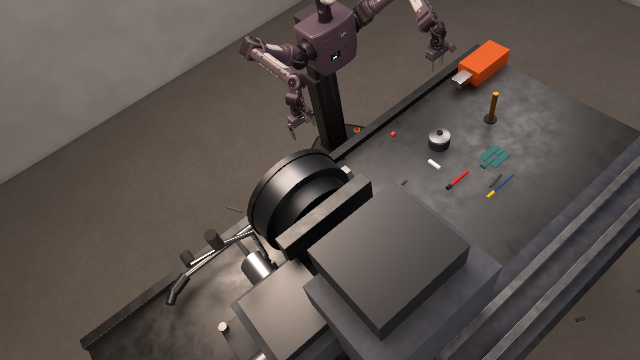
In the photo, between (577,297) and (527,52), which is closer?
(577,297)

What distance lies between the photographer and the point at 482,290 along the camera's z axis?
4.354 feet

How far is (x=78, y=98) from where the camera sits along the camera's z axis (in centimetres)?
385.5

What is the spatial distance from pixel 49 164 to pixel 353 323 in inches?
146.18

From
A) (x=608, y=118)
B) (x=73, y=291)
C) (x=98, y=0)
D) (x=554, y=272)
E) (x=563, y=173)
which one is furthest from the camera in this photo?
(x=98, y=0)

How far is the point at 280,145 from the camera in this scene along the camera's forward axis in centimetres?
357.4

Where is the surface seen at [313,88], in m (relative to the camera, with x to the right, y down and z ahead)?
(-0.040, -0.563, 2.645)

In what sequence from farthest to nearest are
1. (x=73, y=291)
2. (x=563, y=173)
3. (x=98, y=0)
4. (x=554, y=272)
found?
1. (x=98, y=0)
2. (x=73, y=291)
3. (x=563, y=173)
4. (x=554, y=272)

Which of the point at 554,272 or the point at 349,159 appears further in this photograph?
the point at 349,159

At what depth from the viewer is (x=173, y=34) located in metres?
4.063

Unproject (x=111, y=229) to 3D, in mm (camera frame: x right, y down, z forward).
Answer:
(-1629, 387, 3362)

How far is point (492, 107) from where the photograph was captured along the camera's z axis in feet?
7.151

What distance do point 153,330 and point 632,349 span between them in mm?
2457

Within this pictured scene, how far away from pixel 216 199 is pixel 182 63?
5.620 ft

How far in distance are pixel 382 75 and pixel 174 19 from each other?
6.528 ft

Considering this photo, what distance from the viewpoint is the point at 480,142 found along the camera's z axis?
7.207 feet

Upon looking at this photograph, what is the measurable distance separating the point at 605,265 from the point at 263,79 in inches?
125.19

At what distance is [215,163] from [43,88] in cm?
159.1

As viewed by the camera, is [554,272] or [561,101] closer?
[554,272]

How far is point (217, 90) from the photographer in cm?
411.6

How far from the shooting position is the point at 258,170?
11.345 feet

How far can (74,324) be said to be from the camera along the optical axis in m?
2.942

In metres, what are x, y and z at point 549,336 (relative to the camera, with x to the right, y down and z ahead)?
(1.285, 0.876, 2.409)
